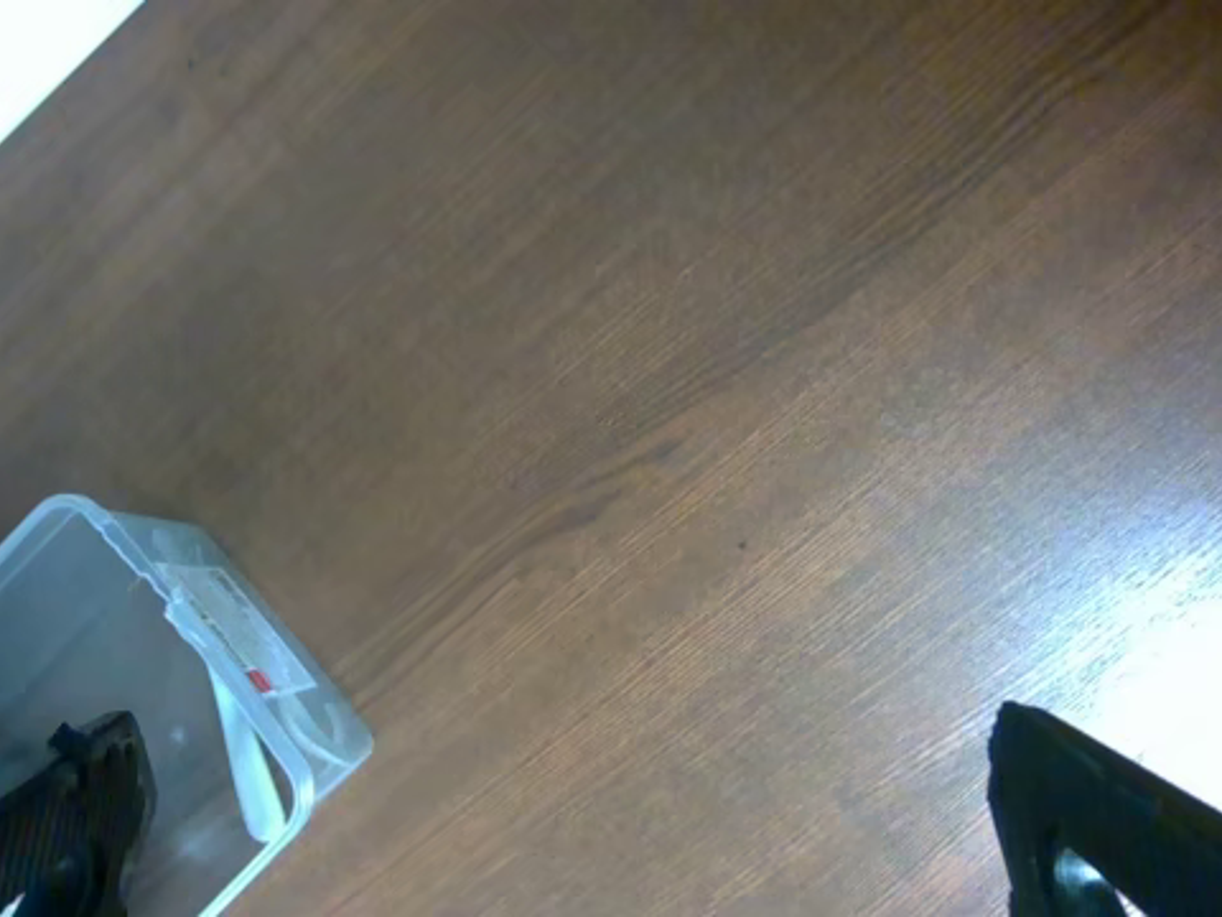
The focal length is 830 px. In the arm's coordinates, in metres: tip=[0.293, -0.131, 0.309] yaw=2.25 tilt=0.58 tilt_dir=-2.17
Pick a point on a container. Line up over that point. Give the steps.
Container: at (105, 620)
Where the gripper would land: (670, 606)
Offset right in the picture ≈ -0.314 m
Offset up in the picture ≈ -0.013 m
Picture right, in the arm's axes = (cos(yaw), sin(yaw)) = (cos(2.25), sin(2.25)) = (-0.628, 0.778)
Picture up, in the arm's axes = (-sin(yaw), cos(yaw)) = (-0.778, -0.628)
Move = offset right * picture right + offset up * picture up = -0.314 * (-0.628, 0.778) + (-0.013) * (-0.778, -0.628) = (0.207, -0.236) m
Goal = tip + move = (0.293, -0.131) + (0.207, -0.236) = (0.500, -0.367) m
Length of the move = sqrt(0.207^2 + (-0.236)^2) = 0.314 m
Already lined up (within 0.02 m)? 0.314 >= 0.02, so no
